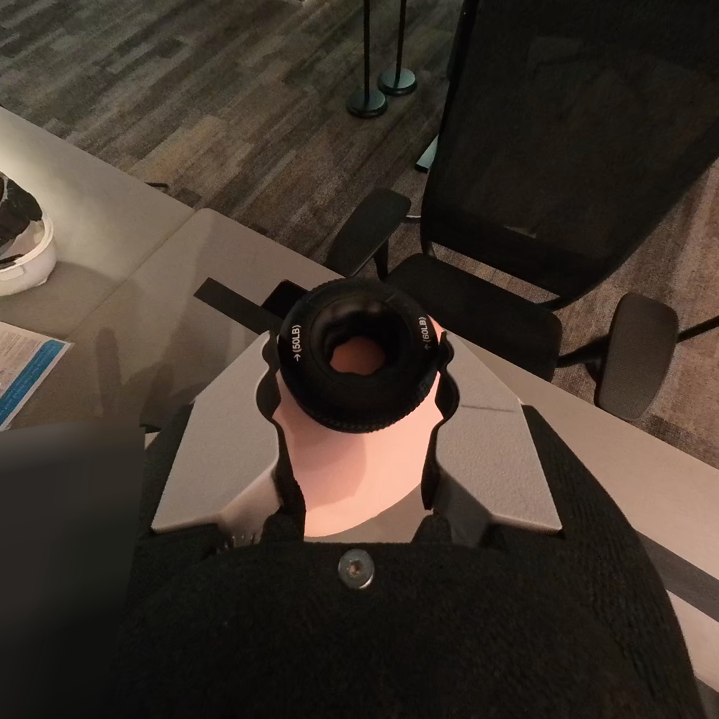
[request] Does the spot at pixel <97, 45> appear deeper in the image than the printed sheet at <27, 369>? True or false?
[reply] true
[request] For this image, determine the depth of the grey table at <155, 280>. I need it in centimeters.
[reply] 59.9 centimeters
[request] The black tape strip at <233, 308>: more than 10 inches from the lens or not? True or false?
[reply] true
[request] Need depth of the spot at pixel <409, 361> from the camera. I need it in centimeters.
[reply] 13.7 centimeters
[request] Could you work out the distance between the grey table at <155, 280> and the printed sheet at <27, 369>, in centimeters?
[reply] 26.8 centimeters
